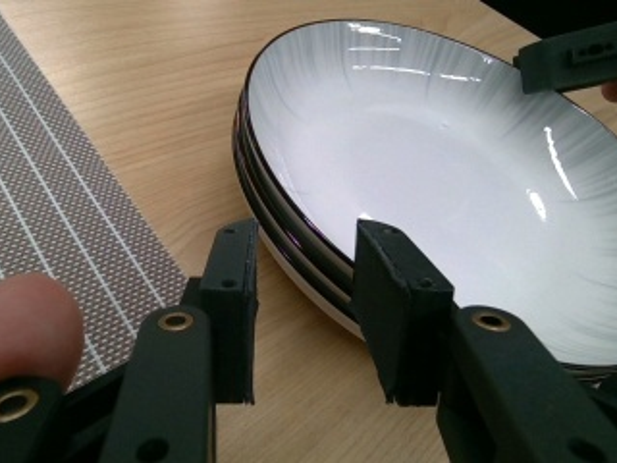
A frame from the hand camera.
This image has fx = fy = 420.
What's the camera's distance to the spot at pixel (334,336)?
6.0 in
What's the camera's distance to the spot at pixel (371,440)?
5.3 in
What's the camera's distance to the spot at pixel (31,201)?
5.6 in
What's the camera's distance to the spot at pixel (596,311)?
6.3 in
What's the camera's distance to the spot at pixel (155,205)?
6.4 in
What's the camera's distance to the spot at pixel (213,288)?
2.9 in
